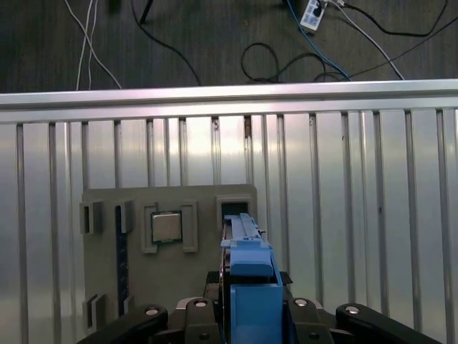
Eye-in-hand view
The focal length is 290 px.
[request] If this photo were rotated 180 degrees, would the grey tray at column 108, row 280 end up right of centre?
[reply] yes
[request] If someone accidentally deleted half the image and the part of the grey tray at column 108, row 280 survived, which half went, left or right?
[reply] right
